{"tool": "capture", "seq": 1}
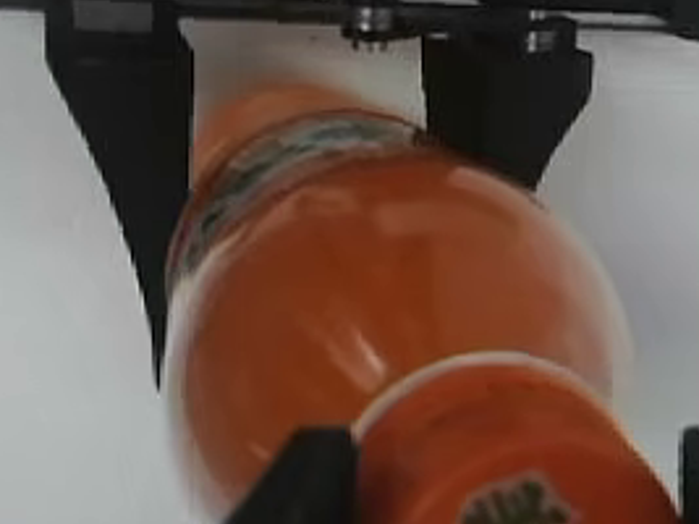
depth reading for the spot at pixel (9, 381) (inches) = 13
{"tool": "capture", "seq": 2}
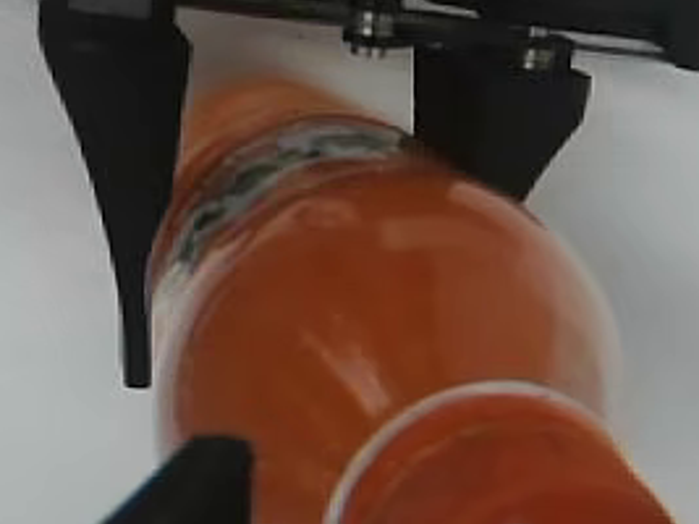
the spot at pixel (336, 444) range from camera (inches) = 5
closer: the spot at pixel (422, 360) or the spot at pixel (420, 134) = spot at pixel (422, 360)
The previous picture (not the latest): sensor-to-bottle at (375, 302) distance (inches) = 6
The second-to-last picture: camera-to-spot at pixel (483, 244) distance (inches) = 6
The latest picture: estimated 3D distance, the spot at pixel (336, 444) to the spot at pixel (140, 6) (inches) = 5
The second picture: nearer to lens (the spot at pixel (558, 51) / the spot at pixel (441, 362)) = spot at pixel (441, 362)
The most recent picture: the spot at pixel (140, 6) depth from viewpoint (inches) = 9
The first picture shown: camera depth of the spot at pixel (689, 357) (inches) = 14
